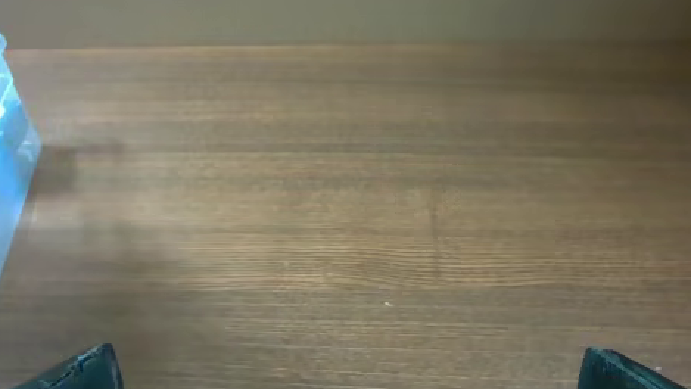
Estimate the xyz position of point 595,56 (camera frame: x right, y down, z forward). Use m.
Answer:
(0.298, -0.164, 0.555)

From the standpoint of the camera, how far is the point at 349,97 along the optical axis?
1.609 ft

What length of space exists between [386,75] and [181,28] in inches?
10.35

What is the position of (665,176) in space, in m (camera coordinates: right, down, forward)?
(0.264, -0.015, 0.382)

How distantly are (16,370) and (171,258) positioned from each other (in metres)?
0.102

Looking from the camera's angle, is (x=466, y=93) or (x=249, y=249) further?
(x=466, y=93)

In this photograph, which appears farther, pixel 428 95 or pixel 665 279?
pixel 428 95

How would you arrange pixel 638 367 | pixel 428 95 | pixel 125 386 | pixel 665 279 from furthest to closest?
pixel 428 95 → pixel 665 279 → pixel 125 386 → pixel 638 367

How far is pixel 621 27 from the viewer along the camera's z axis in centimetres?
57.9

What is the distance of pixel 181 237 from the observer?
0.342 m

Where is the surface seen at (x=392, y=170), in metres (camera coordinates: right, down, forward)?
(0.039, -0.020, 0.395)

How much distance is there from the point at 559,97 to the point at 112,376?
1.608 ft

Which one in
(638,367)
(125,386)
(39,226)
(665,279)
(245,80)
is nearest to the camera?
(638,367)

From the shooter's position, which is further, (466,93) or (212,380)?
(466,93)

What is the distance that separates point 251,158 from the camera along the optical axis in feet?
1.352

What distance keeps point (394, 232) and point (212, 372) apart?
0.150 meters

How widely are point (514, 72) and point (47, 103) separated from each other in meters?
0.496

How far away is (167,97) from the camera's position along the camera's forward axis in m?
0.498

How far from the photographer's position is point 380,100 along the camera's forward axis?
0.484 meters

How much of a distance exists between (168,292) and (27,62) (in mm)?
431

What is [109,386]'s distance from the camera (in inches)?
3.59

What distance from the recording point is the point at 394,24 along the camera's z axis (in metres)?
0.582

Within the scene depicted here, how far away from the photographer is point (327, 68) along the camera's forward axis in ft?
1.779
